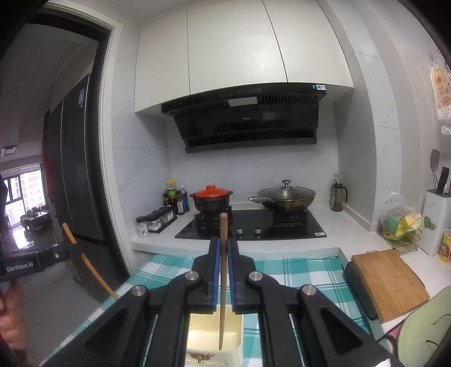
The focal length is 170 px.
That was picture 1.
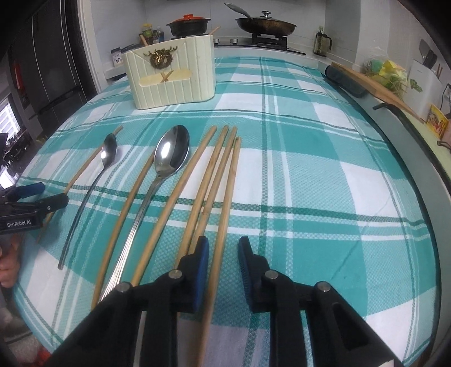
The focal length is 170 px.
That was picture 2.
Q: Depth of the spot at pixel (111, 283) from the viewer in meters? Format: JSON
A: {"result_m": 0.102}
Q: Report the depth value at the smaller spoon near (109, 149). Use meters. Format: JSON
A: {"result_m": 0.176}
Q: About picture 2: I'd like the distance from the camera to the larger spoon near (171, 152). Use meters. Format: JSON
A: {"result_m": 0.167}
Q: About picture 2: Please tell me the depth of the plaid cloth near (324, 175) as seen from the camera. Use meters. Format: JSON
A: {"result_m": 0.161}
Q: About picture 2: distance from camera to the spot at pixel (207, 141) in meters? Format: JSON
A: {"result_m": 0.196}
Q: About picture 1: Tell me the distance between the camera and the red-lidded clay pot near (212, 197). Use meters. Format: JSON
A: {"result_m": 0.897}
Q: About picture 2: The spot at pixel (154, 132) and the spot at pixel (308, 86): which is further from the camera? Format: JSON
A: {"result": "spot at pixel (308, 86)"}
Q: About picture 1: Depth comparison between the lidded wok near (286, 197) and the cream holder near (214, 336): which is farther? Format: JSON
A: {"result": "lidded wok"}
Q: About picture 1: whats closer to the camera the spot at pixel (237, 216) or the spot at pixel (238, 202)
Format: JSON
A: {"result": "spot at pixel (237, 216)"}
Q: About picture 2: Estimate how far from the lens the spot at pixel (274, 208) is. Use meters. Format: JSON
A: {"result_m": 0.141}
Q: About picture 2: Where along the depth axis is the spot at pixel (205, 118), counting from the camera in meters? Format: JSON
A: {"result_m": 0.232}
